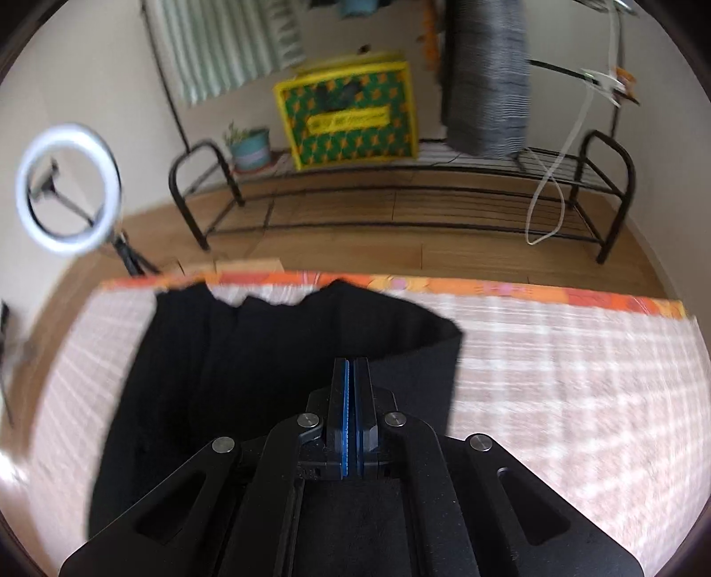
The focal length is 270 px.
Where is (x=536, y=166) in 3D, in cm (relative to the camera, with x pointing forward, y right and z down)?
(61.5, 56.3, -38.8)

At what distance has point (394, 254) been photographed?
773mm

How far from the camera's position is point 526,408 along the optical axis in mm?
168

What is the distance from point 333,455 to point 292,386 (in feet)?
0.49

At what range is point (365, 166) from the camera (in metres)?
0.67

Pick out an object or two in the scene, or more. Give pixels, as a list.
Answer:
- pink-and-white checked cover (577,399)

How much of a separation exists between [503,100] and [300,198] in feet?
2.69

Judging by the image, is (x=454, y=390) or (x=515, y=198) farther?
(x=515, y=198)

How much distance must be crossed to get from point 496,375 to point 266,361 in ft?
0.64

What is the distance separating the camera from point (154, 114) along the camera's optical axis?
957 millimetres

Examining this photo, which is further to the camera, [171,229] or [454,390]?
[171,229]

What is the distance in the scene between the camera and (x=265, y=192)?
1.12 meters

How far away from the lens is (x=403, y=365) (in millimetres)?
188

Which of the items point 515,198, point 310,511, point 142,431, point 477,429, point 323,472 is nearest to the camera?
point 323,472

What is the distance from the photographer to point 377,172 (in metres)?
1.03

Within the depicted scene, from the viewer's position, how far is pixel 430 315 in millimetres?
229

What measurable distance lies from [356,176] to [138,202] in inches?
66.18

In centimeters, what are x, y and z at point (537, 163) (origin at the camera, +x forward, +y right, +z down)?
(62.6, 57.8, -40.7)
